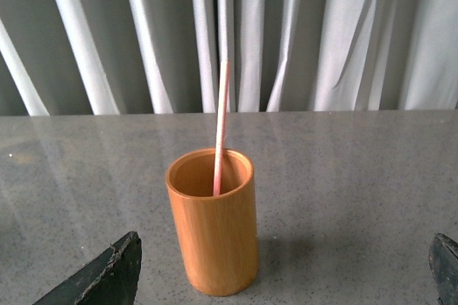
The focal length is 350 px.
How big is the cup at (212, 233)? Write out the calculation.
True size ≈ 15.0 cm
Opposite edges: (208, 148), (216, 295)
Size in the image = √((216 − 208)² + (295 − 148)²) = 147 px
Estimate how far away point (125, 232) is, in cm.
43.7
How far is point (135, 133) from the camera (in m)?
0.653
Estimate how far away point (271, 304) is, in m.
0.349
